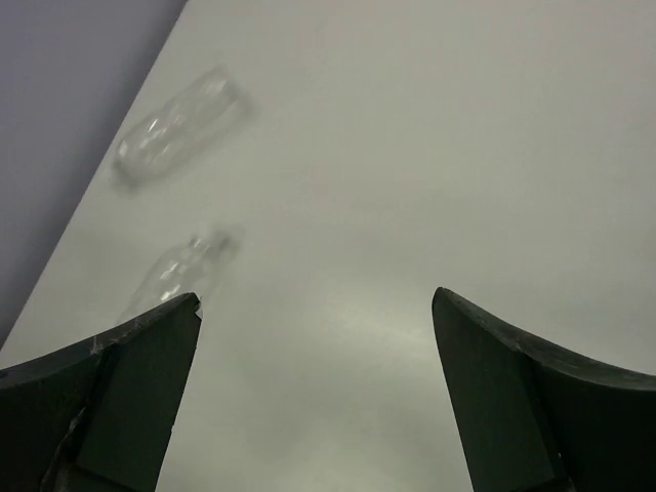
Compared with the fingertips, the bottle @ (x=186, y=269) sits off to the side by 0.167 m left.
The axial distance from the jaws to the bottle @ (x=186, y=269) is 0.215 m.
